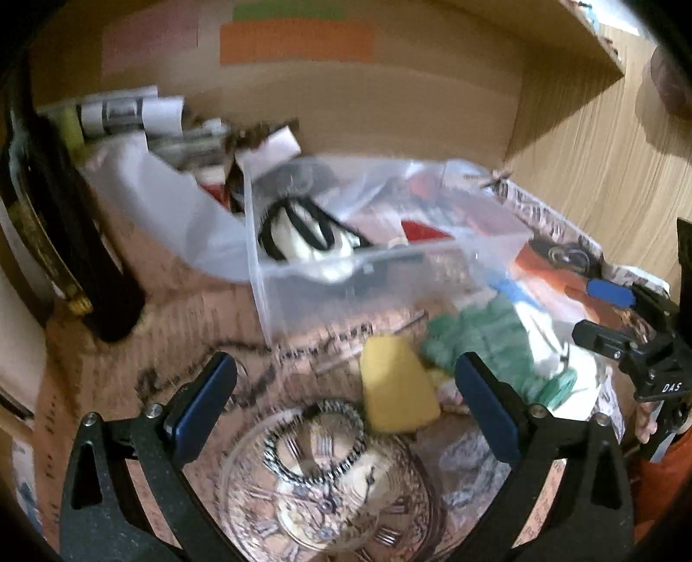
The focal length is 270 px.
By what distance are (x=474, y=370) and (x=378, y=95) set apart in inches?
15.07

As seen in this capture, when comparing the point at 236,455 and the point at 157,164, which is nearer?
the point at 236,455

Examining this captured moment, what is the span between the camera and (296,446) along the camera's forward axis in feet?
0.453

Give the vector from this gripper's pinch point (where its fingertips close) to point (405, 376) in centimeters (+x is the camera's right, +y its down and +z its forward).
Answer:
(3.6, 2.4, 1.9)

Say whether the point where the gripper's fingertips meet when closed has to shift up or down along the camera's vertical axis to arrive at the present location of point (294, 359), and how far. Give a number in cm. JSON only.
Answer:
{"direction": "down", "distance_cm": 2.3}

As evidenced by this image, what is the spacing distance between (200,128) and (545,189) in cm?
54.7

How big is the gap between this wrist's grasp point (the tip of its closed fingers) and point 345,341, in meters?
0.069

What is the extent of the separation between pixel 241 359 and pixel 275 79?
0.333m

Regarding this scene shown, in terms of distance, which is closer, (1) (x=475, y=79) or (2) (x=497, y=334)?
(2) (x=497, y=334)

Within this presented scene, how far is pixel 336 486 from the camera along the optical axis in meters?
0.120

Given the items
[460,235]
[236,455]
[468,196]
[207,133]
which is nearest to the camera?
[236,455]

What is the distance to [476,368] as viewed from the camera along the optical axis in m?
0.090

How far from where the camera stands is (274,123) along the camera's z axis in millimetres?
311

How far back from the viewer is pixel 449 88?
1.081ft

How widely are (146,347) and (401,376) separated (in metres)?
0.202

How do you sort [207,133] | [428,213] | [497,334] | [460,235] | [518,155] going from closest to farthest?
[497,334]
[207,133]
[460,235]
[428,213]
[518,155]

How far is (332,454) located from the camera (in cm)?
13.6

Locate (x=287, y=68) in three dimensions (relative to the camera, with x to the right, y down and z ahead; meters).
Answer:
(-0.076, -0.275, 0.261)

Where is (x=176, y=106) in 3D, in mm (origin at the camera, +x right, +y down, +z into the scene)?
(-147, -150, 159)

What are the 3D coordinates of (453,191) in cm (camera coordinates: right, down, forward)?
(14.0, -11.5, 31.7)

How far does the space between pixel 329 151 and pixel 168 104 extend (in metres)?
0.252

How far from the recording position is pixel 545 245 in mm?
341

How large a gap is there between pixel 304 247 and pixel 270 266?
0.083 m

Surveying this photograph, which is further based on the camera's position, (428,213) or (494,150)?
(494,150)

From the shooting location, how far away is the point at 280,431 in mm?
144

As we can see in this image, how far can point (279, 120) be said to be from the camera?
12.22 inches

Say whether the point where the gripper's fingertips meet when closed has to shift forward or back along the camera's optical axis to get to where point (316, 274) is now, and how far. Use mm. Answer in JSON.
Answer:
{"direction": "forward", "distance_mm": 23}
